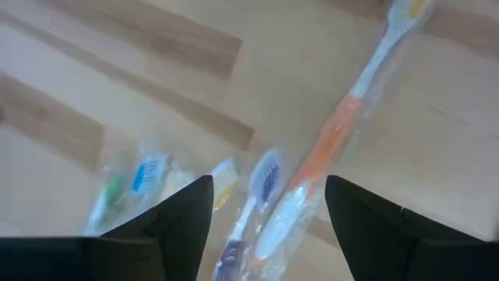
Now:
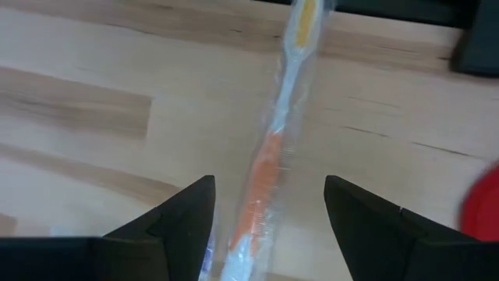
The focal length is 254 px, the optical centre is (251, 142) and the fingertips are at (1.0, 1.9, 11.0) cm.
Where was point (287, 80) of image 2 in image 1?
[382, 49]
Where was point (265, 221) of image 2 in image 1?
[325, 173]
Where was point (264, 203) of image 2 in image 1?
[329, 158]
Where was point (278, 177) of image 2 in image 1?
[347, 138]
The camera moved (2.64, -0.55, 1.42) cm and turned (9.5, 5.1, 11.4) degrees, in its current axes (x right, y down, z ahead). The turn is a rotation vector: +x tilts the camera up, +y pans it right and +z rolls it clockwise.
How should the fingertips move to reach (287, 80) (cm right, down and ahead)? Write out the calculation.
In image 1: (382, 49)
Lens distortion: small
Corrected for the turn = (382, 49) rotated by (-9.5, -5.1, -11.4) degrees = (334, 77)
Shift in x = 334 - 287 = 47 px
Pixels from centre = 334 - 251 = 83 px
Depth = (focal length · move right - pixels from centre · move ahead) / shift = (254 · 2.64 - 83 · 1.42) / 47 = (670.56 - 117.86) / 47 = 552.7 / 47 = 11.8 cm
Right of the camera = (x - centre x) · depth / focal length = (287 - 251) · 11.8 / 254 = 1.7 cm
Down from the camera = (y - centre y) · depth / focal length = (80 - 142) · 11.8 / 254 = -2.9 cm
From the fingertips = (right, down, depth) - fingertips = (1.7, -2.9, 11.8) - (1.0, 1.9, 11.0) = (0.7, -4.8, 0.8) cm
Between the fingers? no
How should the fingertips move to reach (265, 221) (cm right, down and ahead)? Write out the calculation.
In image 1: (325, 173)
Lens distortion: small
Corrected for the turn = (325, 173) rotated by (-9.5, -5.1, -11.4) degrees = (312, 202)
Shift in x = 312 - 265 = 47 px
Pixels from centre = 312 - 251 = 61 px
Depth = (focal length · move right - pixels from centre · move ahead) / shift = (254 · 2.64 - 61 · 1.42) / 47 = (670.56 - 86.62) / 47 = 583.94 / 47 = 12.4 cm
Right of the camera = (x - centre x) · depth / focal length = (265 - 251) · 12.4 / 254 = 0.7 cm
Down from the camera = (y - centre y) · depth / focal length = (221 - 142) · 12.4 / 254 = 3.9 cm
From the fingertips = (right, down, depth) - fingertips = (0.7, 3.9, 12.4) - (1.0, 1.9, 11.0) = (-0.3, 2.0, 1.4) cm
Between the fingers? no
